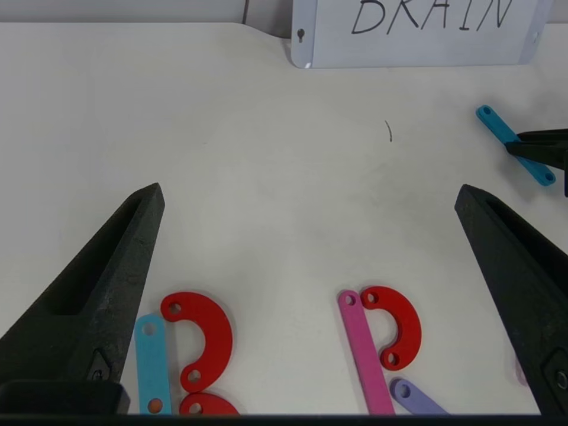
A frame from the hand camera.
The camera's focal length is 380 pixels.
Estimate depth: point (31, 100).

33.2cm

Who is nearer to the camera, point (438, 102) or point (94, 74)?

point (94, 74)

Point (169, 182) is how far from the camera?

32.9cm

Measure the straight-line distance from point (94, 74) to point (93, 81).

0.9cm

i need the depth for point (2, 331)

25.8cm

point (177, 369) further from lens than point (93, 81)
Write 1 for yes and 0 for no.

0

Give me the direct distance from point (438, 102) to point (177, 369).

39.2cm

